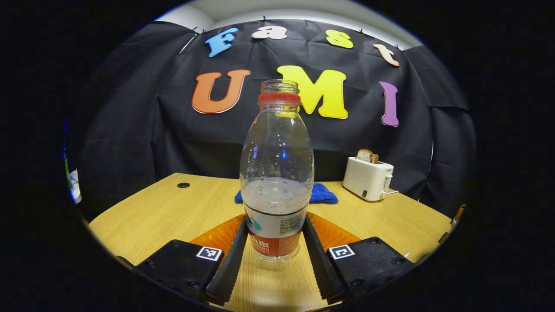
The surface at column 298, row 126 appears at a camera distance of 92 millimeters.
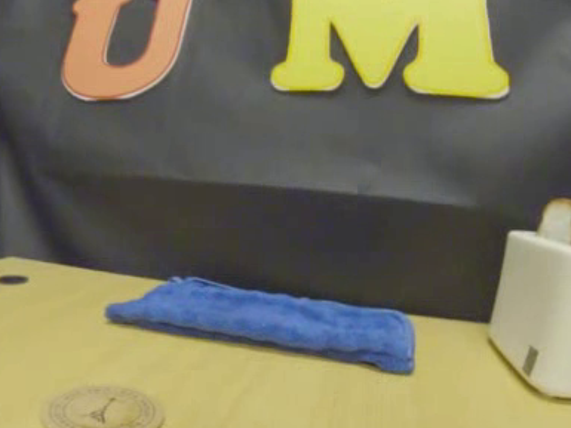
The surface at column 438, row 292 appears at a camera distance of 651 millimeters.
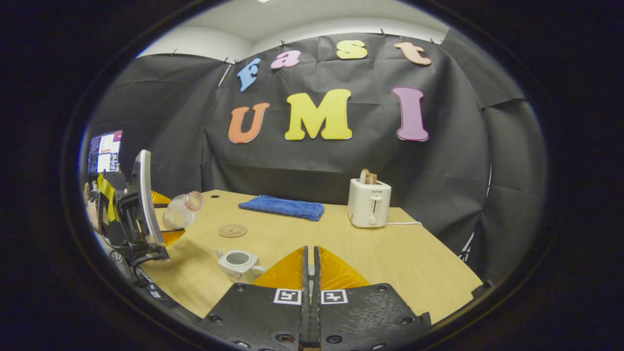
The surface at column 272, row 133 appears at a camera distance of 841 millimeters.
